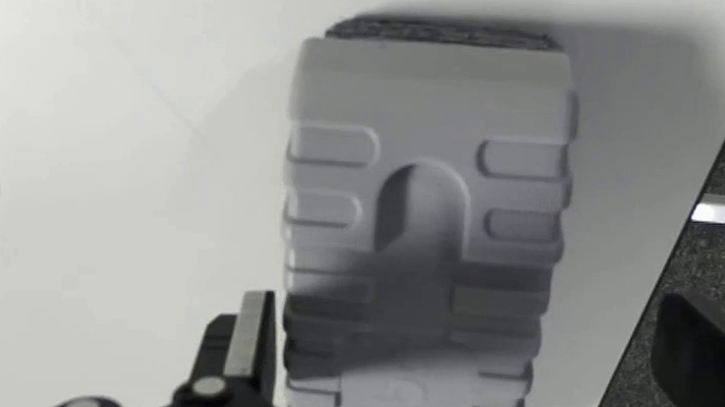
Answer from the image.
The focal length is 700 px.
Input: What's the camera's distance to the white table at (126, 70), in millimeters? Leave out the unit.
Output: 173
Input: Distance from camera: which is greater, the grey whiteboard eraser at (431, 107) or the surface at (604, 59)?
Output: surface at (604, 59)
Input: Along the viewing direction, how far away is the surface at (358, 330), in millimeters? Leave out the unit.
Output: 146
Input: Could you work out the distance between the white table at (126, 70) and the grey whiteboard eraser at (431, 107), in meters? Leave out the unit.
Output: 0.085
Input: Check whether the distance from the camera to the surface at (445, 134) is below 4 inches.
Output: Nope.
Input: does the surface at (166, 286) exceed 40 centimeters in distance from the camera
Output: Nope.
